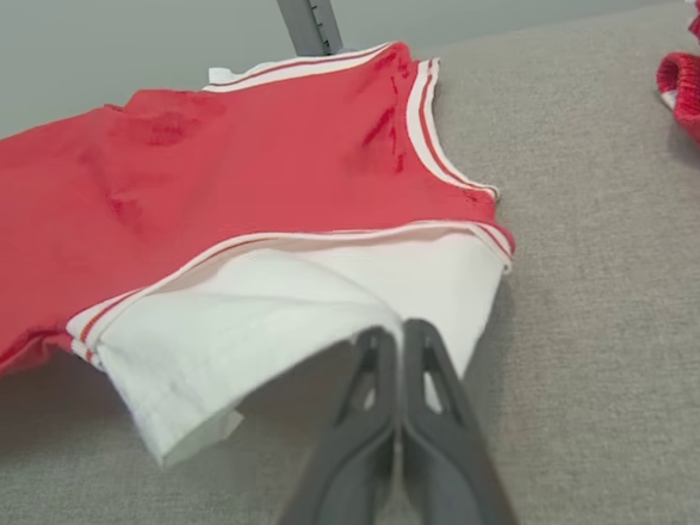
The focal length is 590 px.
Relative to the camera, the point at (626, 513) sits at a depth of 17.7cm.
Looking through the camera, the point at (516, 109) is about 34.3cm away.
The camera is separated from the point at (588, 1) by 67.9cm.
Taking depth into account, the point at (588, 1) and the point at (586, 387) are 61.7cm apart.
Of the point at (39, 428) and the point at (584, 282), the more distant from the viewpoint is the point at (39, 428).
